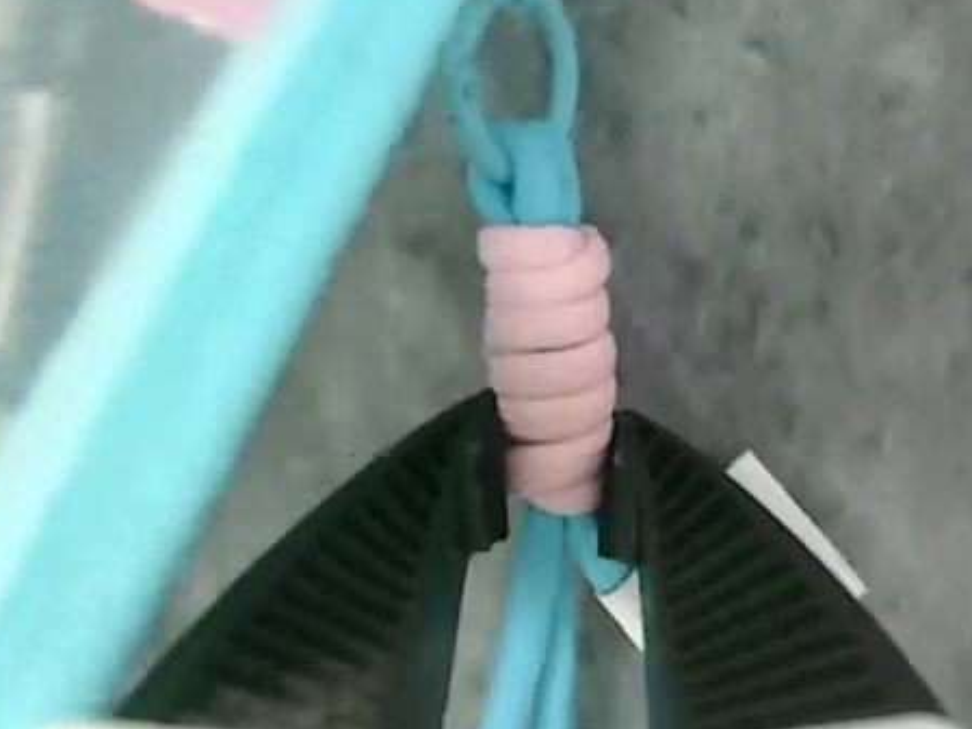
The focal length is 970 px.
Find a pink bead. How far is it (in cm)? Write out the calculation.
Pixel: (548, 336)
Edges: (542, 228), (561, 511)
Size in pixels = √((561 − 542)² + (511 − 228)²) = 284 px
Physical size ≈ 3.6 cm
Distance = focal length × physical size / size in pixels = 970 × 3.6 / 284 = 12.3 cm
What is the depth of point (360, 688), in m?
0.083
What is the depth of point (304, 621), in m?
0.090
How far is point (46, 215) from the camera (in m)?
0.125
